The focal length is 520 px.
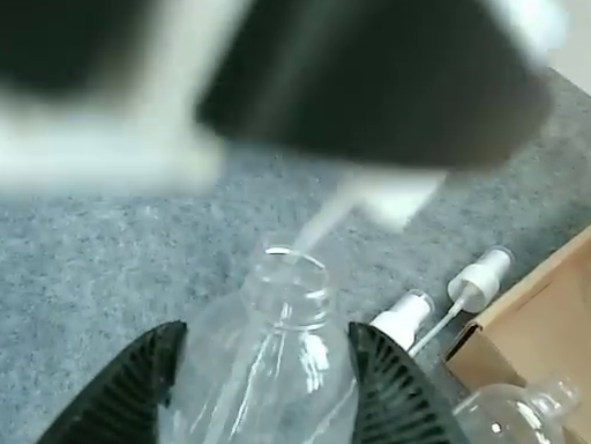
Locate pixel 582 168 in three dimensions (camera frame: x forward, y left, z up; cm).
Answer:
(38.7, -20.9, 3.9)

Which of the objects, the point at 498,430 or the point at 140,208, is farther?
the point at 140,208

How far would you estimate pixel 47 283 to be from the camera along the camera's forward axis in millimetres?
259

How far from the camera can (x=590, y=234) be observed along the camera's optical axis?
11.36 inches

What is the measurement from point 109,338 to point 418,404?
0.191 metres

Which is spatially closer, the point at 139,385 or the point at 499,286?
the point at 139,385

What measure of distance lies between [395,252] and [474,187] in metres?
0.088

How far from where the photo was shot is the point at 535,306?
297mm

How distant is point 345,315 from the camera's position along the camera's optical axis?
276 millimetres

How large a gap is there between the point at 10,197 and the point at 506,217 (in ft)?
0.985

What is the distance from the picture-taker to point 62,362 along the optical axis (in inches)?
9.27

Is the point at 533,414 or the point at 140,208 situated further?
the point at 140,208

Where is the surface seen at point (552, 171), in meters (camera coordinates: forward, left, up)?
(0.379, -0.183, 0.036)

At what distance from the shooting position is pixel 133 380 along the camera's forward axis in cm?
9.8

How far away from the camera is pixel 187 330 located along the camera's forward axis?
4.74 inches

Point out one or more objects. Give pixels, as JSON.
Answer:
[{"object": "clear open-necked bottle", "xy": [271, 338]}]

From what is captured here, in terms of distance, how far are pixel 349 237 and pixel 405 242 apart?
0.115ft

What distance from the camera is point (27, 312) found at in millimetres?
247
